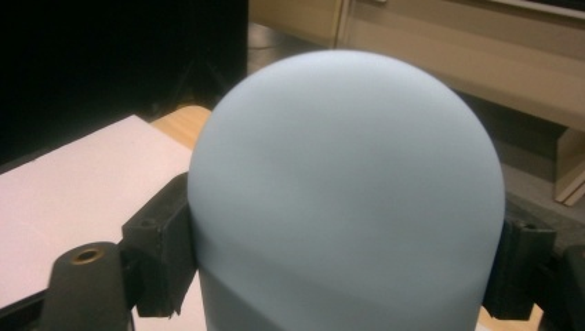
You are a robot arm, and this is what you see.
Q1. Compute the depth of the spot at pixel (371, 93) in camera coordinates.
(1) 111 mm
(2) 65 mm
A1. (2) 65 mm

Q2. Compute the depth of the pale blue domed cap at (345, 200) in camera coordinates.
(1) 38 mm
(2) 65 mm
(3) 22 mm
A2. (2) 65 mm

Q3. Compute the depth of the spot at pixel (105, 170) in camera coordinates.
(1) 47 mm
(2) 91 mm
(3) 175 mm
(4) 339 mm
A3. (4) 339 mm

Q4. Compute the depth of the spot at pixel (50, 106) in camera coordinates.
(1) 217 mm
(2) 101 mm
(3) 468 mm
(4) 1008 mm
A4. (4) 1008 mm

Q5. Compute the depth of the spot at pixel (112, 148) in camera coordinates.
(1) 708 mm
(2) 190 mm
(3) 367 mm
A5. (3) 367 mm

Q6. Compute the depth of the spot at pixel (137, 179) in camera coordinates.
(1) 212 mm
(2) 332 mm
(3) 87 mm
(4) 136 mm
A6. (2) 332 mm

